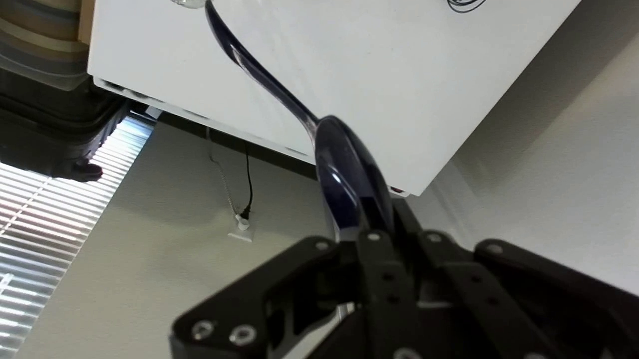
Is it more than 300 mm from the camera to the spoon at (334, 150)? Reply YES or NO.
NO

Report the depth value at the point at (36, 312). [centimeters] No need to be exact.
69 cm

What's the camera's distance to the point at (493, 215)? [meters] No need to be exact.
0.80 m

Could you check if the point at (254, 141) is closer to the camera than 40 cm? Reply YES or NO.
NO

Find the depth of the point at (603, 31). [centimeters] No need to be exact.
69 cm

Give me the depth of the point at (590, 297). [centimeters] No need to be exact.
10 cm

